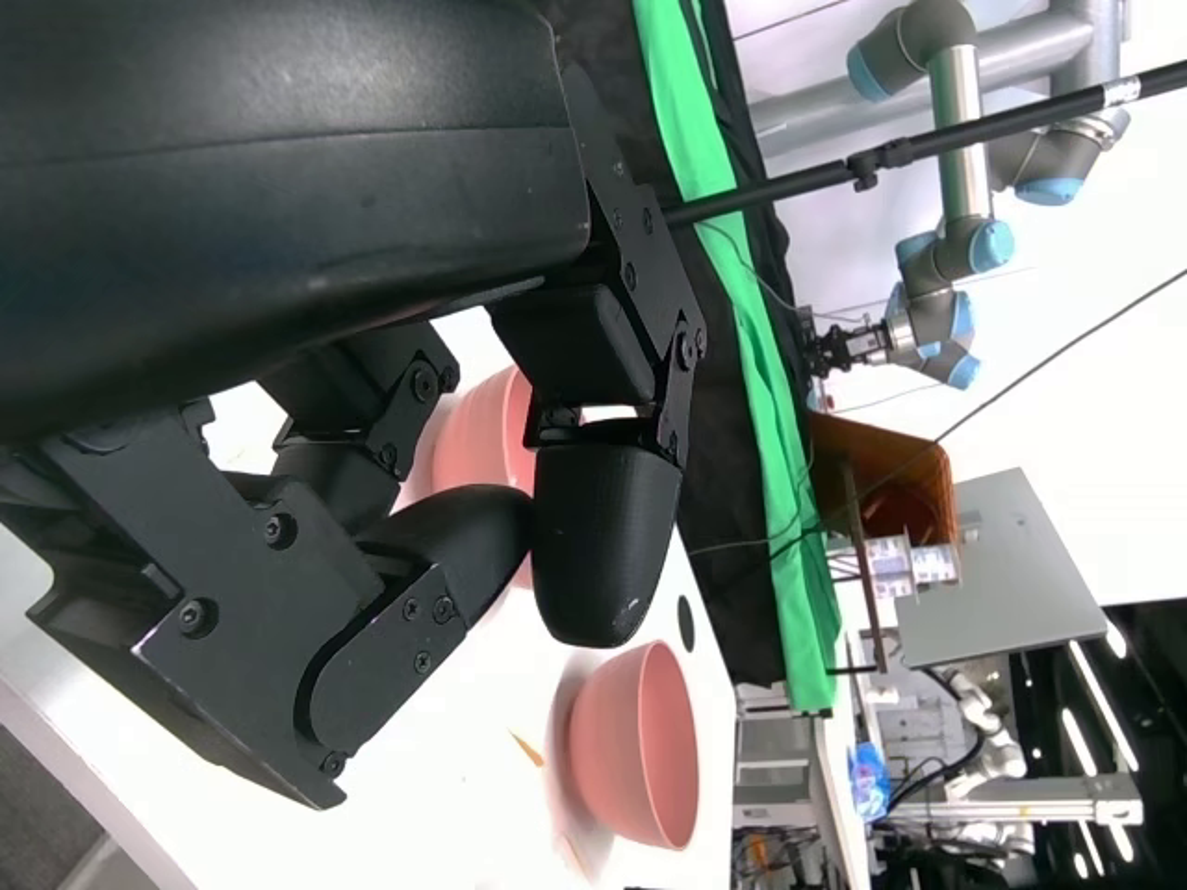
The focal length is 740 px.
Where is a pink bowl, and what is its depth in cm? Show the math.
Pixel: (633, 733)
Edges: (633, 649), (633, 839)
Span in pixels = 839 - 649 = 190 px
Real span ≈ 10.2 cm
Distance = focal length · real span / span in pixels = 740 · 10.2 / 190 = 39.7 cm
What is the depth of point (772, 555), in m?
1.010
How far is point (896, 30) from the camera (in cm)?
129.1
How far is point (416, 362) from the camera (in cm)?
13.3
